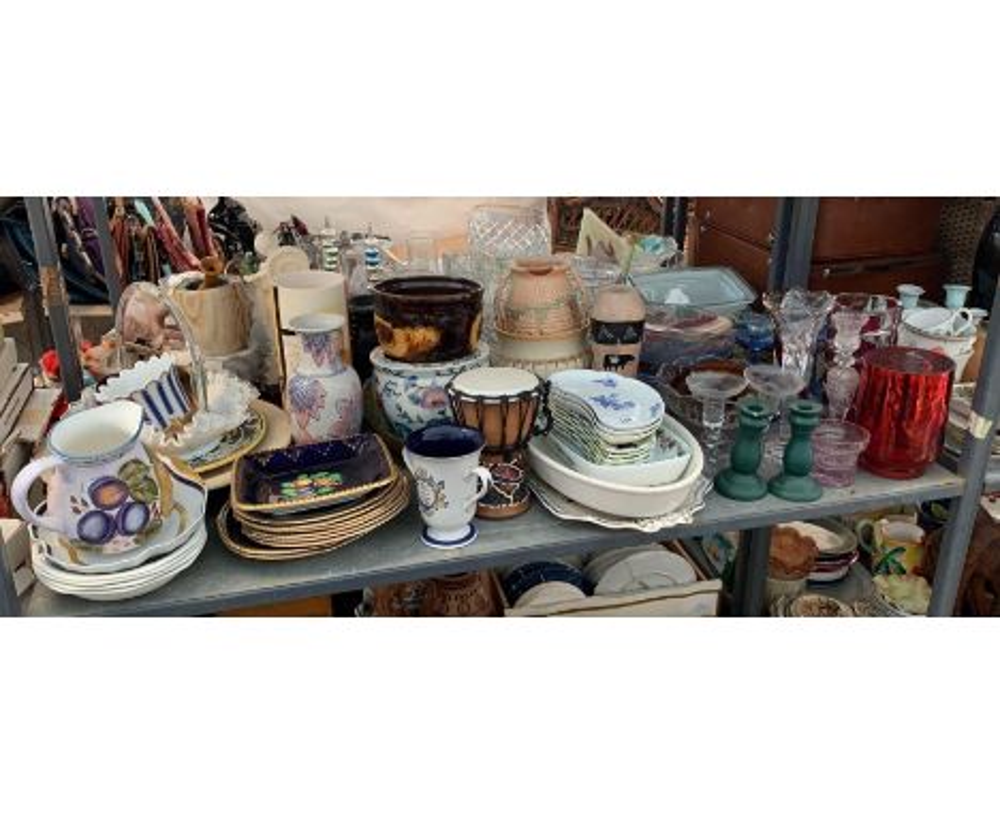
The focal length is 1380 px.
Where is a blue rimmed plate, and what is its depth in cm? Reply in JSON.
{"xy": [310, 475], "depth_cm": 195.7}
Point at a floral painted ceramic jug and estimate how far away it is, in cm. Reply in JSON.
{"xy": [99, 479], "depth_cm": 175.4}
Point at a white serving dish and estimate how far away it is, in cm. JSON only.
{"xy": [614, 492], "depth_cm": 191.5}
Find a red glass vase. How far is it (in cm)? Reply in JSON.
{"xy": [902, 409], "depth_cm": 209.0}
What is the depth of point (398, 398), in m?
2.027
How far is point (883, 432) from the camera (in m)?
2.111
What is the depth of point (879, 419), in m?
2.111
